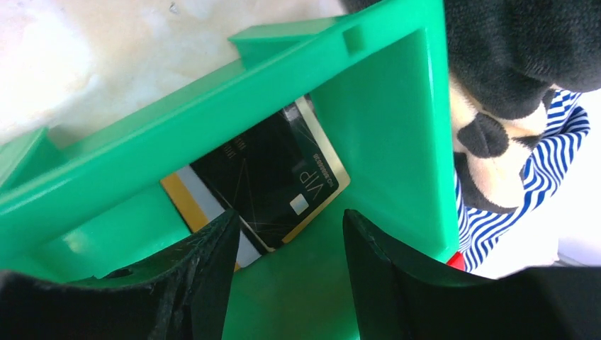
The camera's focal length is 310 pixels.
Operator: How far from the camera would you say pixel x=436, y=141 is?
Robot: 0.111 m
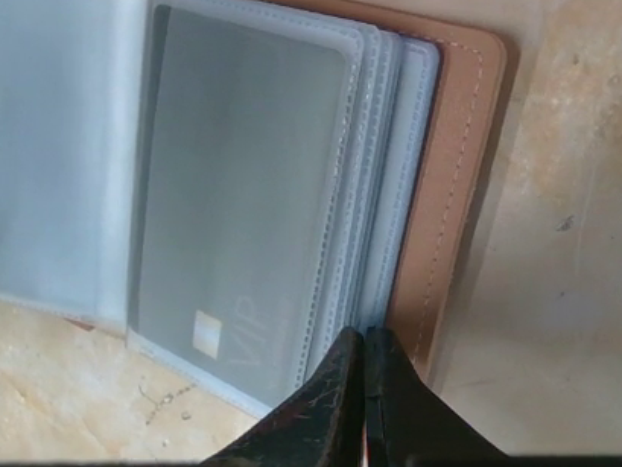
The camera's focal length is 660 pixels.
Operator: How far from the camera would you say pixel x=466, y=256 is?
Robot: 0.143 m
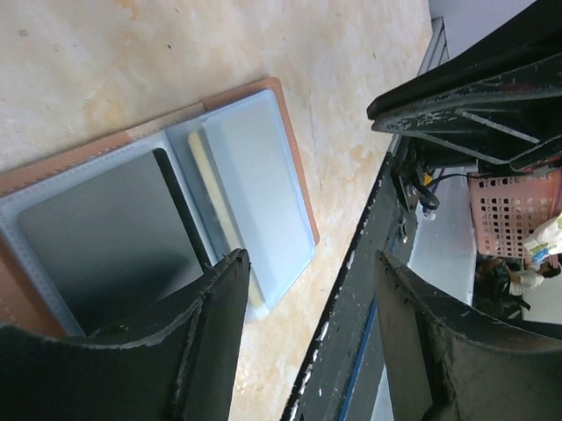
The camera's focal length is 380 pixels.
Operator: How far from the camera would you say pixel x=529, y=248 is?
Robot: 0.751 m
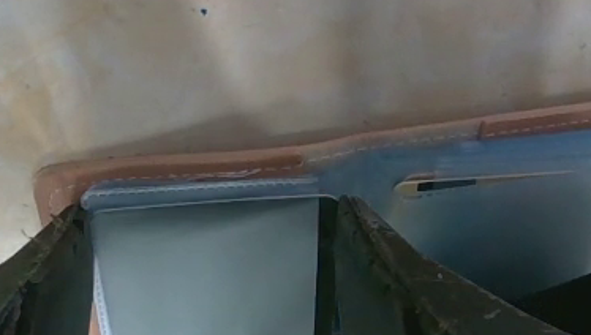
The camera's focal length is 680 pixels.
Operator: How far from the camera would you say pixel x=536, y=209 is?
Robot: 0.171 m
